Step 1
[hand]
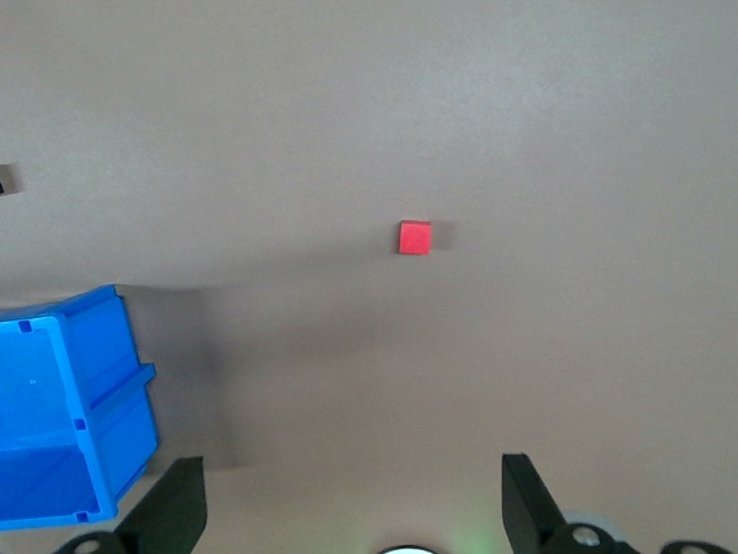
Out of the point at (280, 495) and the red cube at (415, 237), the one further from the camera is the point at (280, 495).
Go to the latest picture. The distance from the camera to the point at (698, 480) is 0.664 m.
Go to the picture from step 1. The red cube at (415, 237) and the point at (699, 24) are 0.393 m apart.
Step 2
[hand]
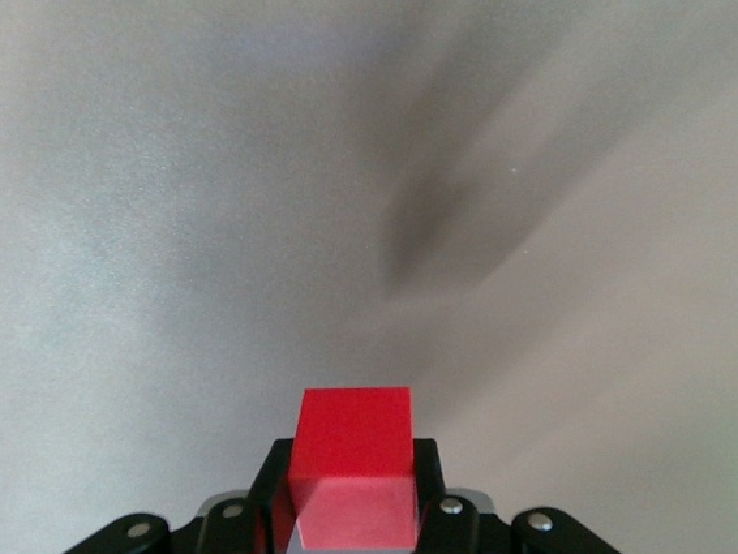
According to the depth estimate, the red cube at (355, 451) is 0.143 m from the camera.
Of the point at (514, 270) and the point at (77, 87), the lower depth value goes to the point at (77, 87).
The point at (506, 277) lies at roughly 0.209 m from the camera.
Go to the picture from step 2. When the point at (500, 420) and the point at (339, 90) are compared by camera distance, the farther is the point at (500, 420).
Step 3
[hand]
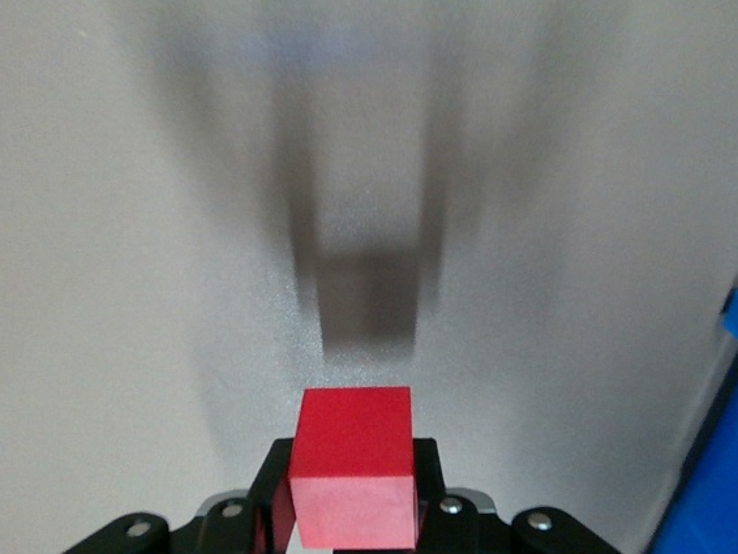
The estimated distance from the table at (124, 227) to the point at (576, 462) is 0.217 m.
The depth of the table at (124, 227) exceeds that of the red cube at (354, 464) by 0.032 m.
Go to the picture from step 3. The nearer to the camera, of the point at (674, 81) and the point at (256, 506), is the point at (256, 506).
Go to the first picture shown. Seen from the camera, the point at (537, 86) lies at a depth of 0.573 m.
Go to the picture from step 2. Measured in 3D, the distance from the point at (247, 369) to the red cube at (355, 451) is 0.106 m.
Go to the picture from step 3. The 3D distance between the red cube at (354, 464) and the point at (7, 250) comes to 0.140 m.
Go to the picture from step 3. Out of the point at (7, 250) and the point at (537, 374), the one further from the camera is the point at (537, 374).
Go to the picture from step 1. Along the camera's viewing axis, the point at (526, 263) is 0.620 m out.
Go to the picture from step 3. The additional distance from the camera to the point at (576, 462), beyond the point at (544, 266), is 0.051 m.
